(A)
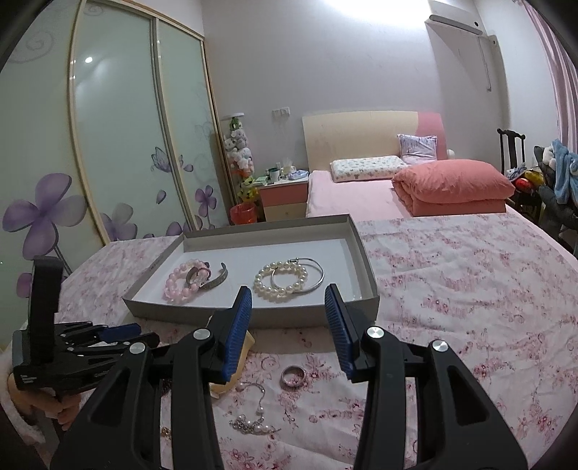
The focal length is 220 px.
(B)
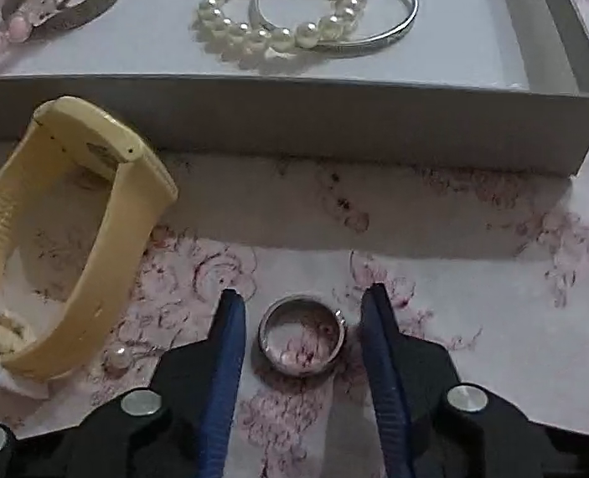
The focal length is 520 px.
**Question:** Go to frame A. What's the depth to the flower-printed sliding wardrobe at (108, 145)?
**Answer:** The distance from the camera to the flower-printed sliding wardrobe at (108, 145) comes out to 2.8 feet.

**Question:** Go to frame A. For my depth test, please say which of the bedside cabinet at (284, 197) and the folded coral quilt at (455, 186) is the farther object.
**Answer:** Between the bedside cabinet at (284, 197) and the folded coral quilt at (455, 186), the greater distance from the camera belongs to the bedside cabinet.

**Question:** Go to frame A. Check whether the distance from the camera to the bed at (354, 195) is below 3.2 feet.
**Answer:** no

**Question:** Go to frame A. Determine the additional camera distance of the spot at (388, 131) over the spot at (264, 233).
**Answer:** The offset in depth of the spot at (388, 131) relative to the spot at (264, 233) is 4.7 feet.

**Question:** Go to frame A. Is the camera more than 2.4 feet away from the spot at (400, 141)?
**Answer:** yes

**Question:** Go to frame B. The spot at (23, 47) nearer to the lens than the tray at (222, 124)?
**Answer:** no

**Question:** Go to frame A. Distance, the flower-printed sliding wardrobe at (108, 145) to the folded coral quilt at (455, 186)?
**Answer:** The distance from the flower-printed sliding wardrobe at (108, 145) to the folded coral quilt at (455, 186) is 6.0 feet.

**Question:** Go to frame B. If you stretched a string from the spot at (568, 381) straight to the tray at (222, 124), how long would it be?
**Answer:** The direct distance between the spot at (568, 381) and the tray at (222, 124) works out to 0.4 feet.

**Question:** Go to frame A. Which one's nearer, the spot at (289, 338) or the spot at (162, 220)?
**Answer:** Looking at the spot at (289, 338) and the spot at (162, 220), what sits nearer the lens is the spot at (289, 338).

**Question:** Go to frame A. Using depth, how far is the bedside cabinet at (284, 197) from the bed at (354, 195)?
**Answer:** A string stretched from the bedside cabinet at (284, 197) to the bed at (354, 195) would measure 2.5 feet.

